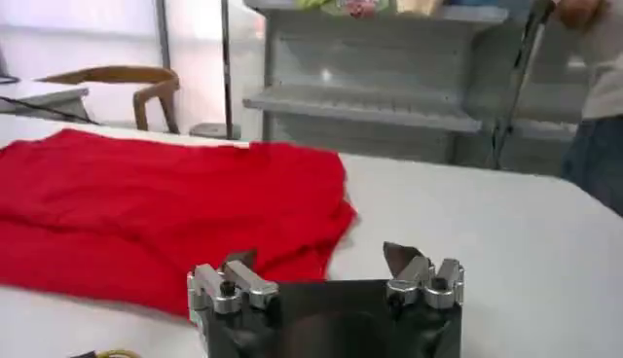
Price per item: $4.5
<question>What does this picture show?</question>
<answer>It shows a robot gripper over a white table with a red cloth item laid on it, in a room with shelves and a wooden chair.</answer>
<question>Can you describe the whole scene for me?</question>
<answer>A red piece of fabric, possibly a garment, lies spread on a white table, with a dark gripper with silvery metal parts in the foreground. Behind the table are a wooden chair, grey shelves and bright panes. Part of a person is visible at the right edge.</answer>
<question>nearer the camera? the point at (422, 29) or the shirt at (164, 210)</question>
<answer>shirt at (164, 210)</answer>
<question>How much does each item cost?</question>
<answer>Each item costs $4.5.</answer>
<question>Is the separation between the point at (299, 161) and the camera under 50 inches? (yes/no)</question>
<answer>Yes.</answer>
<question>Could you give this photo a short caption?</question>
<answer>A gripper faces a red cloth item on a white table.</answer>
